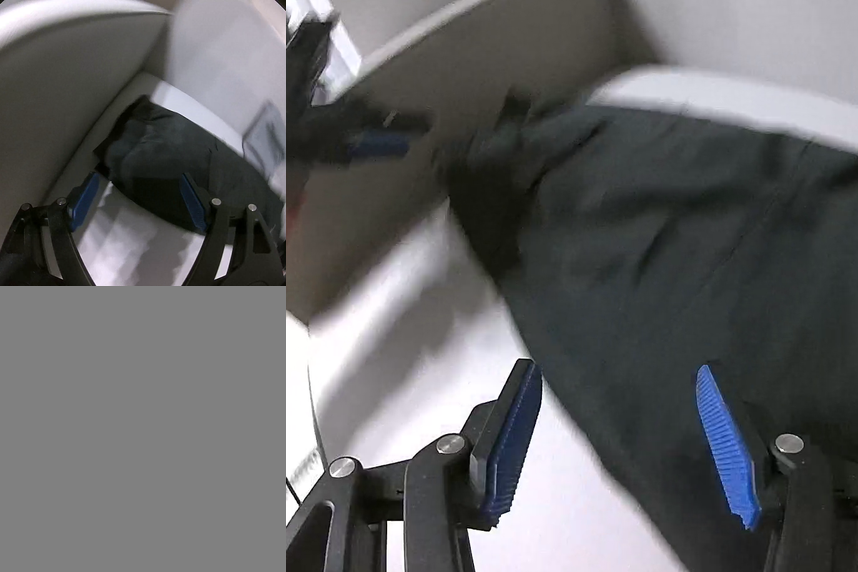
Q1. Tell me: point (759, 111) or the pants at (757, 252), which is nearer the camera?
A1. the pants at (757, 252)

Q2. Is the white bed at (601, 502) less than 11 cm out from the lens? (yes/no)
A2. no

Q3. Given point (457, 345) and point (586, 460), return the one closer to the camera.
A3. point (586, 460)

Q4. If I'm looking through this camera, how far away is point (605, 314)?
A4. 24.4 cm

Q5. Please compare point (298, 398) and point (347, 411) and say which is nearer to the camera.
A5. point (347, 411)

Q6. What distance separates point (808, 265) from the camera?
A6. 20.3 cm

